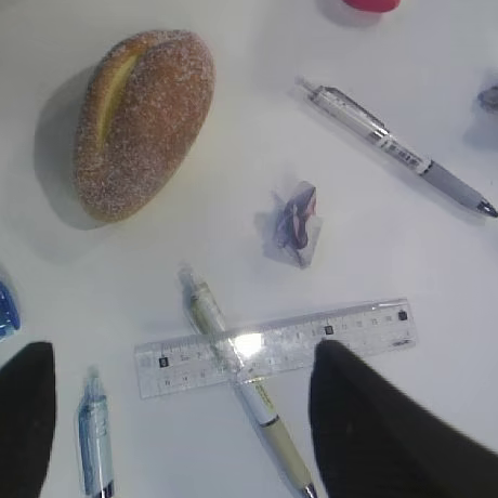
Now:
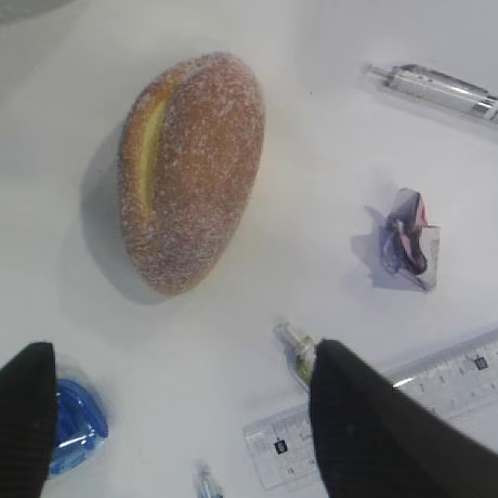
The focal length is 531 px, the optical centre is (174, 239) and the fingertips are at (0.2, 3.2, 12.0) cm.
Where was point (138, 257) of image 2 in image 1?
[83, 180]
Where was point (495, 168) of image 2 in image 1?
[374, 185]
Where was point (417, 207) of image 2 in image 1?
[310, 197]
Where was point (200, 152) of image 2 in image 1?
[157, 105]
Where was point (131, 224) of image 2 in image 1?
[84, 150]
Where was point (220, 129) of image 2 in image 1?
[177, 91]
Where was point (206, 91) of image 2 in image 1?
[172, 57]
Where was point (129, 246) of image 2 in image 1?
[78, 169]
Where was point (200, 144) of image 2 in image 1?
[159, 98]
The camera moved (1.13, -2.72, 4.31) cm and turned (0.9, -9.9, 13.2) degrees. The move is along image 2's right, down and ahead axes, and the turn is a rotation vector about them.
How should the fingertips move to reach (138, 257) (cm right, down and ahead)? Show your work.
In image 1: (83, 180)
Lens distortion: small
Corrected for the turn = (83, 180) rotated by (-0.9, 9.9, -13.2) degrees = (165, 201)
Disparity in y = 201 - 257 = -56 px
Pixels from centre = 201 - 239 = -38 px
Depth = (focal length * move down - pixels from centre * move ahead) / disparity = (531 * (-2.72) - (-38) * 4.31) / (-56) = (-1444.32 - (-163.78)) / (-56) = -1280.54 / (-56) = 22.9 cm
Right of the camera = (x - centre x) * depth / focal length = (138 - 174) * 22.9 / 531 = -1.6 cm
Down from the camera = (y - centre y) * depth / focal length = (257 - 239) * 22.9 / 531 = 0.8 cm
From the fingertips = (right, down, depth) - fingertips = (-1.6, 0.8, 22.9) - (0.2, 3.2, 12.0) = (-1.8, -2.4, 10.9) cm
Is that point where the fingertips would close? no
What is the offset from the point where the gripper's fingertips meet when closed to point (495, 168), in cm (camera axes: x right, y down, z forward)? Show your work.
In image 1: (374, 185)
Lens distortion: small
Corrected for the turn = (374, 185) rotated by (-0.9, 9.9, -13.2) degrees = (467, 130)
Disparity in y = 130 - 168 = -38 px
Pixels from centre = 130 - 239 = -109 px
Depth = (focal length * move down - pixels from centre * move ahead) / disparity = (531 * (-2.72) - (-109) * 4.31) / (-38) = (-1444.32 - (-469.79)) / (-38) = -974.53 / (-38) = 25.6 cm
Right of the camera ~ 15.3 cm
Down from the camera ~ -3.4 cm
From the fingertips = (right, down, depth) - fingertips = (15.3, -3.4, 25.6) - (0.2, 3.2, 12.0) = (15.1, -6.6, 13.6) cm
Is that point where the fingertips would close? no
